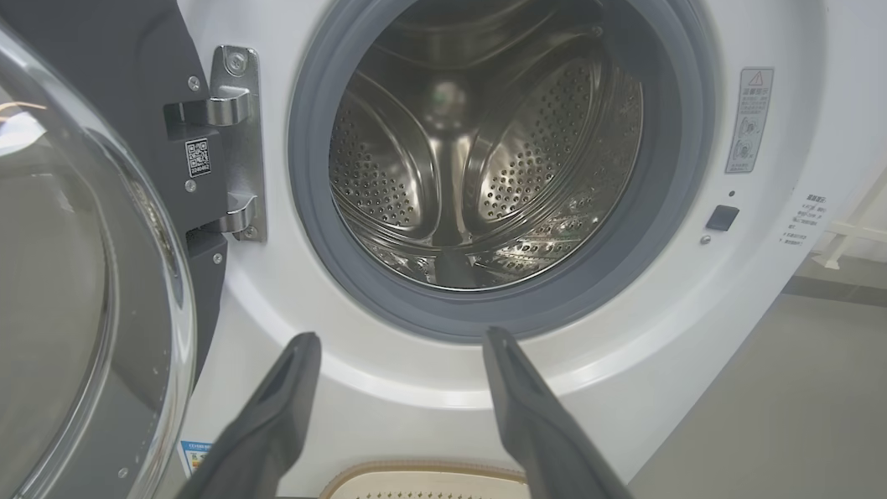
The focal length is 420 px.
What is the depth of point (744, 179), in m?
0.329
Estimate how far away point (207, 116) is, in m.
0.246
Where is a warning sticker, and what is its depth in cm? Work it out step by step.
Position in the image: (754, 95)
Edge pixels: (741, 172), (758, 67)
Span in pixels = sqrt((758 - 741)^2 + (172 - 67)^2) = 106 px
True span: about 7.8 cm
Distance = focal length * true span / span in pixels = 420 * 7.8 / 106 = 30.9 cm
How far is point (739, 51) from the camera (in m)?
0.275
